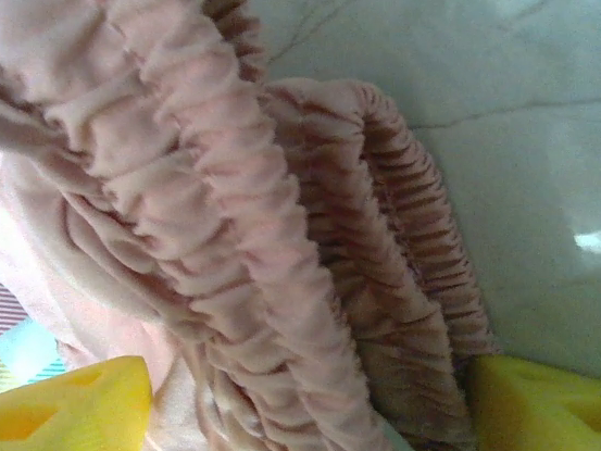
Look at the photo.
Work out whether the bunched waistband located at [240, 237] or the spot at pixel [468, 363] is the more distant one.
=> the spot at pixel [468, 363]
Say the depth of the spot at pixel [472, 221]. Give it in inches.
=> 2.9in
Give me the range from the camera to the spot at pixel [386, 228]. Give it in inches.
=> 3.1in
